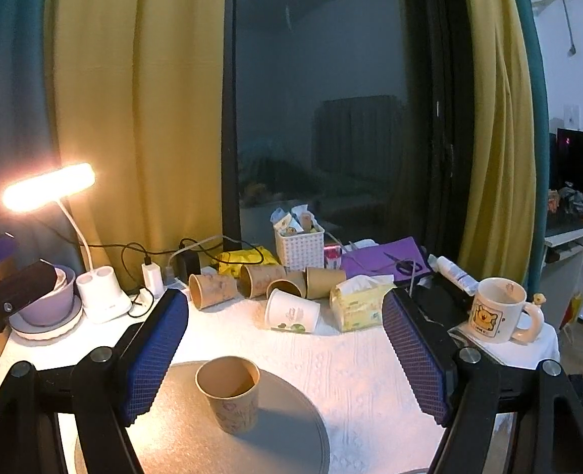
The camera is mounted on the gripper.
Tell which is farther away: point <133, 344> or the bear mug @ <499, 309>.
The bear mug @ <499, 309> is the farther one.
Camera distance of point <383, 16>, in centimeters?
Roughly 98.5 centimeters from the viewpoint.
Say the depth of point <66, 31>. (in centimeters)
Close to 34.7 centimeters.
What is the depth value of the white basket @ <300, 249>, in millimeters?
Around 683 millimeters.
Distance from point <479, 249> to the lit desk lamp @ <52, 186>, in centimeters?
Best guess: 127.3 centimeters.
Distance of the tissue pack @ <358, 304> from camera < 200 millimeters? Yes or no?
No.
